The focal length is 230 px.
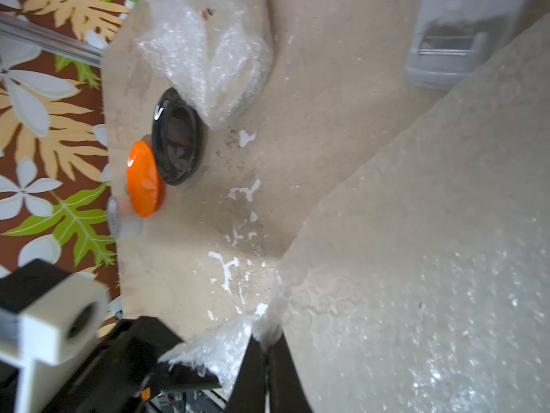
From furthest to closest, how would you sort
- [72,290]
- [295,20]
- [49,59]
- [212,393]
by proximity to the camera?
1. [49,59]
2. [212,393]
3. [295,20]
4. [72,290]

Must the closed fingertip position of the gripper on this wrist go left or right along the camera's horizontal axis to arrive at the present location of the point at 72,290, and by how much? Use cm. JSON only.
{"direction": "left", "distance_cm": 11.6}

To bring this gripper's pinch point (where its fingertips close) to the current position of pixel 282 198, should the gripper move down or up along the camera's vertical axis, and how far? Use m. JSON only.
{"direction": "up", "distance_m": 0.059}

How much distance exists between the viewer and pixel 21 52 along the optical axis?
553mm

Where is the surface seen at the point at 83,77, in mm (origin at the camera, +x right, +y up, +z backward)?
(-567, 355, -653)

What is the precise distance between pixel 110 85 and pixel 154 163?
0.350 m

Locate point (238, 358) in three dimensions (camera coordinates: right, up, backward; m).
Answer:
(-0.024, -0.093, -0.151)

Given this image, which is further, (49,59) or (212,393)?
(49,59)

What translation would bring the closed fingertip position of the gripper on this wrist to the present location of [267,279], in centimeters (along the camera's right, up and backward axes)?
(-0.6, -3.6, -20.1)

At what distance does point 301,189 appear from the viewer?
0.256 m

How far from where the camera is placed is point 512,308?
151mm

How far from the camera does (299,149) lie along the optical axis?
0.254 meters

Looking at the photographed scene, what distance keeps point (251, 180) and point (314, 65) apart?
0.460ft

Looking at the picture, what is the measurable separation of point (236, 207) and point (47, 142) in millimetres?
635

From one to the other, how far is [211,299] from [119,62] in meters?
0.588

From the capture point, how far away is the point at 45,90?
0.586 meters

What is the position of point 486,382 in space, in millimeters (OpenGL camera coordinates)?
(137, -106, -157)

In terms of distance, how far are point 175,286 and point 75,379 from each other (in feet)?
0.994

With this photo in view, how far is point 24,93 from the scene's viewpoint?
0.555 metres

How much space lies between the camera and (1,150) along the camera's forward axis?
52.2cm

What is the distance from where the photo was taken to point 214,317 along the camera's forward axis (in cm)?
37.6

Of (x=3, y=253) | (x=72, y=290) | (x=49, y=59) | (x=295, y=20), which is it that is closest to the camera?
(x=72, y=290)

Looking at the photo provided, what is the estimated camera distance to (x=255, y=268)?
1.014 feet

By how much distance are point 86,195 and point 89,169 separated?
2.91 inches

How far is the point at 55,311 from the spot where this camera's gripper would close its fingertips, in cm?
11.9

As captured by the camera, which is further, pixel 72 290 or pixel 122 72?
pixel 122 72

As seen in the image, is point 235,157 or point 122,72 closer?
point 235,157
